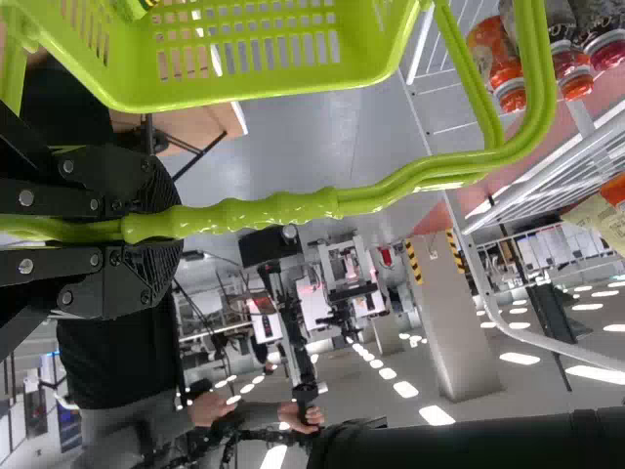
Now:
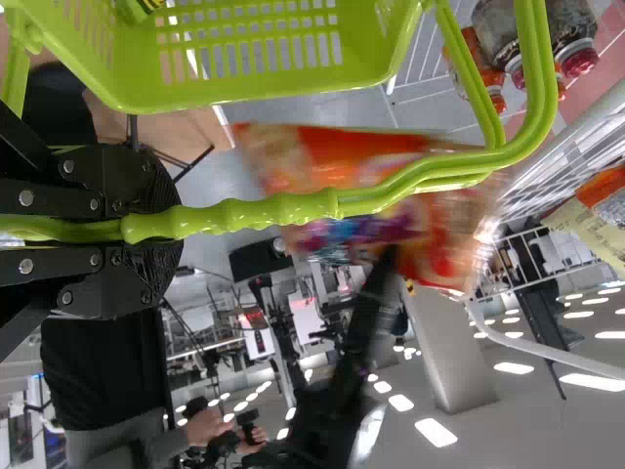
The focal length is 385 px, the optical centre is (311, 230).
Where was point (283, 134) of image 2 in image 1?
moved
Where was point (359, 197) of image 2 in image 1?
moved
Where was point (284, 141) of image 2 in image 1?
moved
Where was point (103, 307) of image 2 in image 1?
on the gripper
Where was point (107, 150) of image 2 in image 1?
on the gripper
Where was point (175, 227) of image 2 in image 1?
moved
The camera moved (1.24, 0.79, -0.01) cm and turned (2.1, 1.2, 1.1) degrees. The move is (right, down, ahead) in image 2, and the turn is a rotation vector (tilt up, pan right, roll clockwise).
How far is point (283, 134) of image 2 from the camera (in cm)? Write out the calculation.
Match in image 1: it moved, so can't triangulate
Depth ≈ 25.3 cm
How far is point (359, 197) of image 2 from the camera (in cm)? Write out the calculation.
Match in image 1: it moved, so can't triangulate
Depth ≈ 15.3 cm
